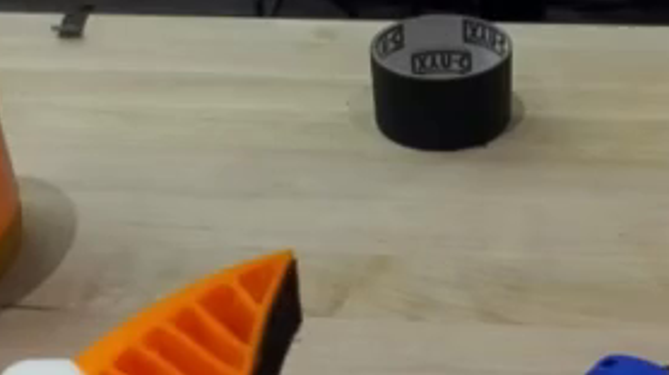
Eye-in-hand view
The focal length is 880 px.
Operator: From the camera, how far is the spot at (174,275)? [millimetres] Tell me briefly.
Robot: About 449 mm from the camera.
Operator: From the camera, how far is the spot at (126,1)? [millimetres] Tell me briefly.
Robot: About 3194 mm from the camera.
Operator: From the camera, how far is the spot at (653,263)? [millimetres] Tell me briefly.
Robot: About 418 mm from the camera.
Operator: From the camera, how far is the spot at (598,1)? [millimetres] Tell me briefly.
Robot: About 2736 mm from the camera.
